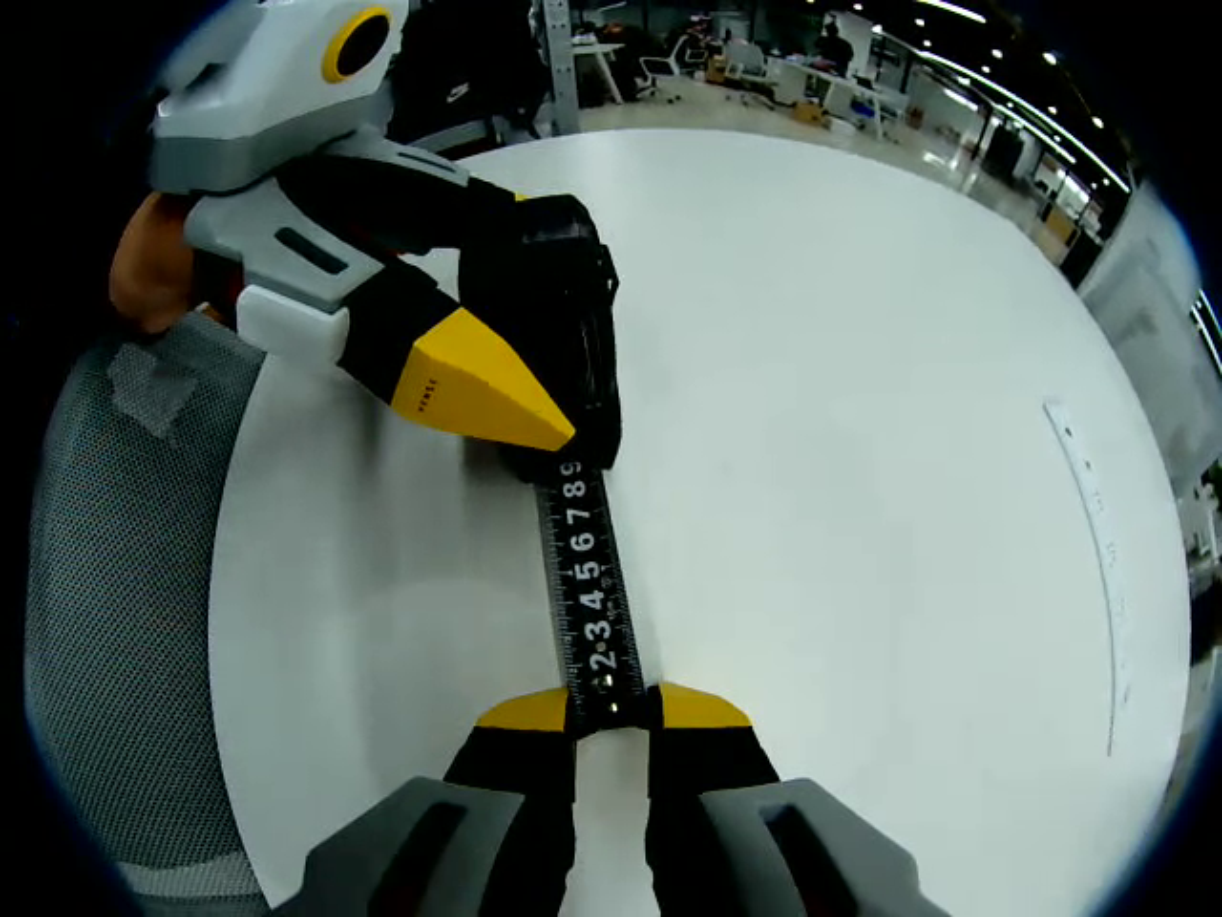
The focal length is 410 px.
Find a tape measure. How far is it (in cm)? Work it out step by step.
Position in the image: (592, 619)
Edge pixels: (550, 603), (626, 591)
Size in pixels = sqrt((626 - 550)**2 + (603 - 591)**2) = 77 px
Actual size ~ 2.3 cm
Distance from the camera = focal length * actual size / size in pixels = 410 * 2.3 / 77 = 12.2 cm
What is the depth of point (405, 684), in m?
0.125
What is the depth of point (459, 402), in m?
0.099
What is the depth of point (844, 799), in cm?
10.0
